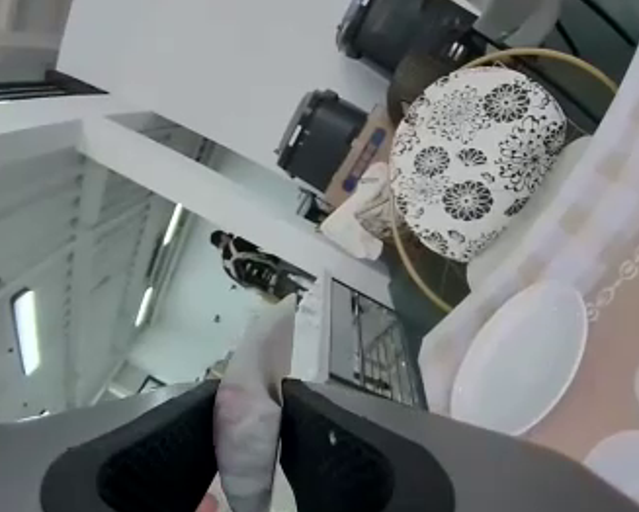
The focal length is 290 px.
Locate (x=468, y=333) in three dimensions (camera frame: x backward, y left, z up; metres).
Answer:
(-0.359, -0.184, -0.094)

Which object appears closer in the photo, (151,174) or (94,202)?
(151,174)

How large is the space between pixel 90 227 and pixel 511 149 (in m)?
3.078

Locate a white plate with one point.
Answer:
[518, 356]

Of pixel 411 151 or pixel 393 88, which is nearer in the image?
pixel 411 151

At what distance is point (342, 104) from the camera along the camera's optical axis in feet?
5.577

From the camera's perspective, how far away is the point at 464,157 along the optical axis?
0.607 meters

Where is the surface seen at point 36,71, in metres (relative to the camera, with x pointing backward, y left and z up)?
(-2.568, 3.953, 2.740)

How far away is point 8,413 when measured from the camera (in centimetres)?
194.1

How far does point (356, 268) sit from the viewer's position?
182.3 cm

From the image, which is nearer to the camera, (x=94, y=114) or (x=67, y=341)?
(x=94, y=114)

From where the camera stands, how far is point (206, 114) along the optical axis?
225.2 centimetres

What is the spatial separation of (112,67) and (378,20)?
2374mm

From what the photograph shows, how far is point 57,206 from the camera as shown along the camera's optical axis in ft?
6.026

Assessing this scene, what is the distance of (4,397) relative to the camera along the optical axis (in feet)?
5.991

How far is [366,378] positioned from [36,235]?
2.581 m

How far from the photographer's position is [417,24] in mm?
1380

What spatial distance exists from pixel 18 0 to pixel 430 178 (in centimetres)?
614.7
